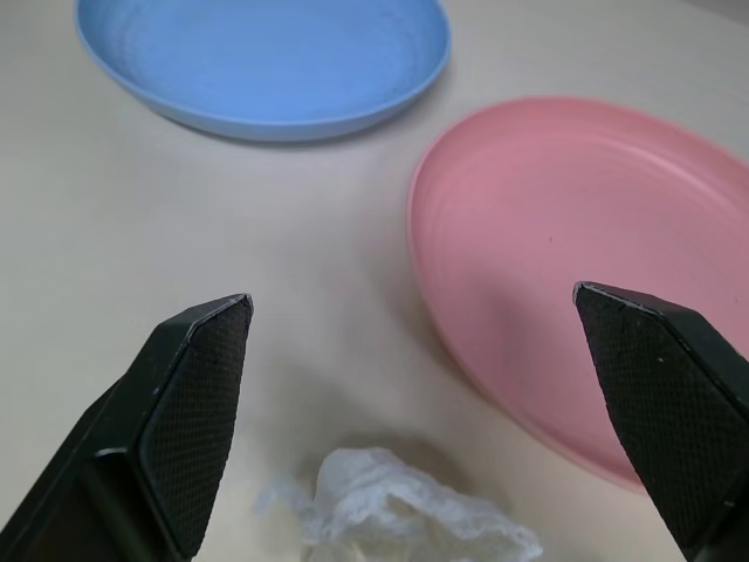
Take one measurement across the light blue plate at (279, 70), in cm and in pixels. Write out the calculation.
Physical size ≈ 15.8 cm
Edges: (105, 70), (441, 70)
Size in pixels = 441 − 105 = 336 px
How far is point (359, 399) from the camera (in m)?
0.159
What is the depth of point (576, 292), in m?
0.104
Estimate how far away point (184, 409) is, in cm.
6.7
